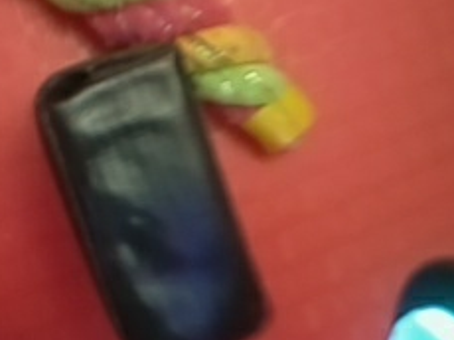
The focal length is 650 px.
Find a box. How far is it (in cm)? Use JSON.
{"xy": [147, 212], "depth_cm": 10.0}
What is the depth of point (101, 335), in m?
0.131
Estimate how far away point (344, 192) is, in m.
0.141
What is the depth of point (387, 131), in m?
0.143
